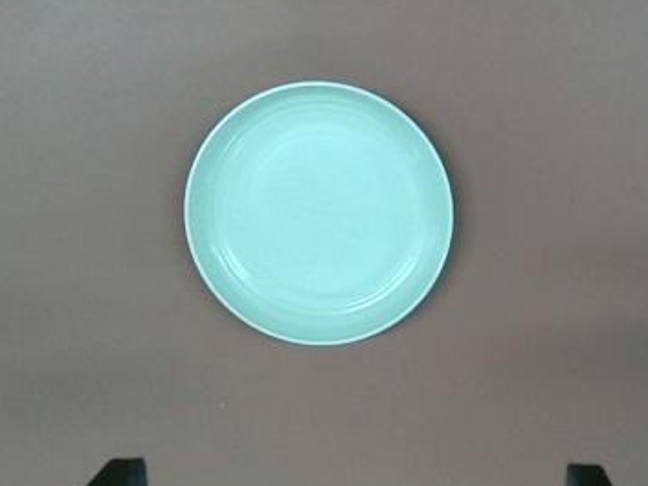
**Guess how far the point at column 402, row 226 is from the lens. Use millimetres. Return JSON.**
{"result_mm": 543}

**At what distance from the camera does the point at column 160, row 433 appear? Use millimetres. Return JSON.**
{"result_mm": 612}

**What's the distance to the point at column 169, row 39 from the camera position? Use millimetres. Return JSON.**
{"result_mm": 542}

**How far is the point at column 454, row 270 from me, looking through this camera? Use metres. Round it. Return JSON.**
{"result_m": 0.55}

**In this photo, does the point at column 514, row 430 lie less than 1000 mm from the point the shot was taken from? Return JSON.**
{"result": true}

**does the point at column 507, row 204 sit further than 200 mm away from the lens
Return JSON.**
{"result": true}

